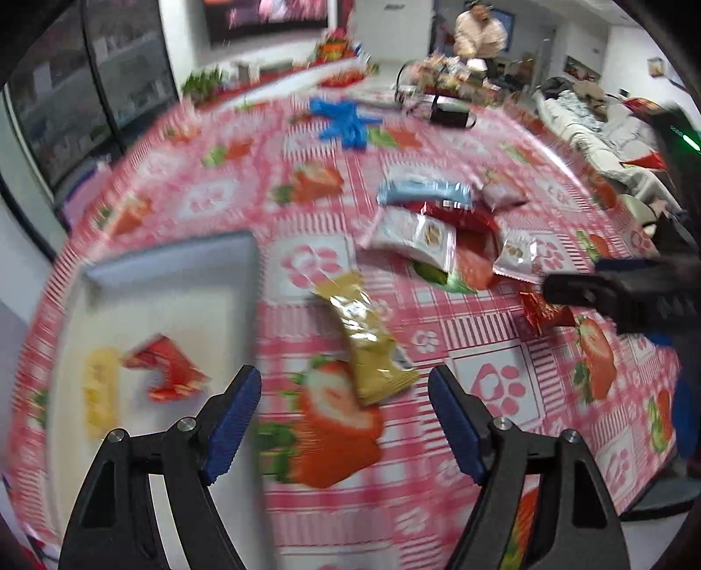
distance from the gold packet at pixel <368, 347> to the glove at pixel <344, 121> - 34 cm
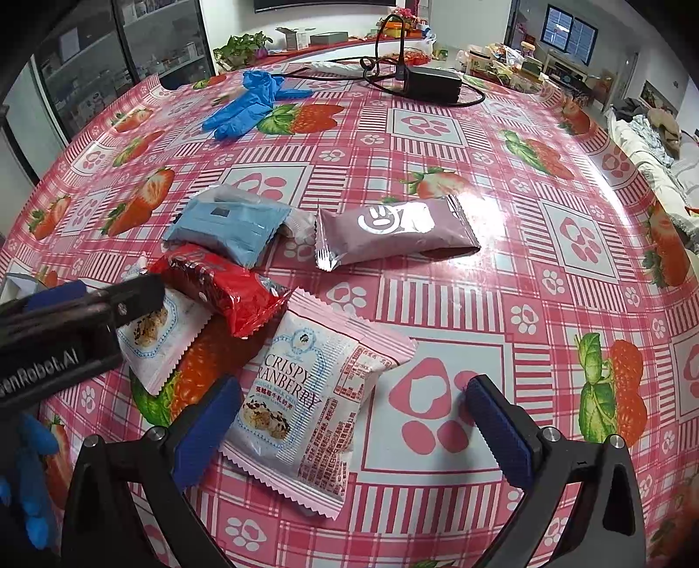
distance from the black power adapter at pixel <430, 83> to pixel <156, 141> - 34 cm
